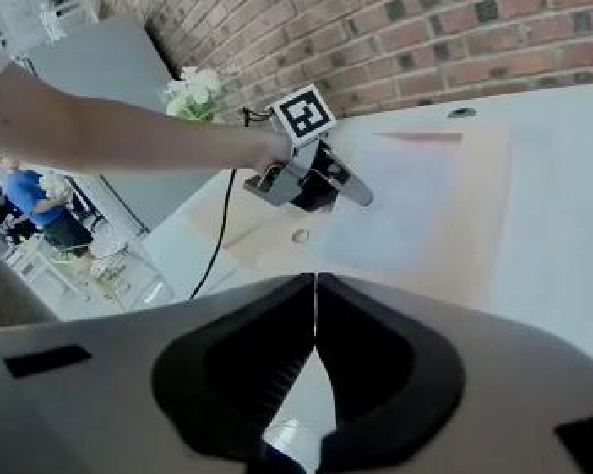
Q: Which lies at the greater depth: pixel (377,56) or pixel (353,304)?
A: Pixel (377,56) is farther.
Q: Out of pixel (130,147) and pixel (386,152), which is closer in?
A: The closer one is pixel (130,147).
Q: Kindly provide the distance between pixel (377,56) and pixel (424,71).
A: My estimate is 4.7 inches.
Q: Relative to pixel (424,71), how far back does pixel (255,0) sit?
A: Just about 2.6 inches.
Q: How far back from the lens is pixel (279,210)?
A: Around 19.4 inches.
